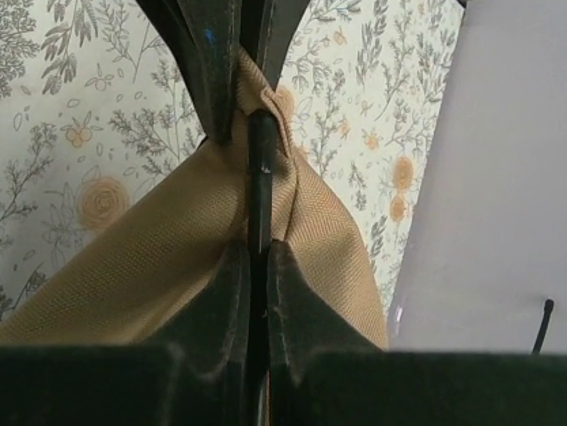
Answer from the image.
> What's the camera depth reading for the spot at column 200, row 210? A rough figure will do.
6 inches.
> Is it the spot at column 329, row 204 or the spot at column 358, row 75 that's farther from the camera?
The spot at column 358, row 75.
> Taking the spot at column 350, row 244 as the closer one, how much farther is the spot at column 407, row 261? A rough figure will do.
19 inches.
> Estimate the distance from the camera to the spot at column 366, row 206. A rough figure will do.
23 inches.
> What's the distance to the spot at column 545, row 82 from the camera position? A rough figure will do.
23 inches.
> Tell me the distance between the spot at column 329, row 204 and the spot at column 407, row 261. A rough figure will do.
20 inches.
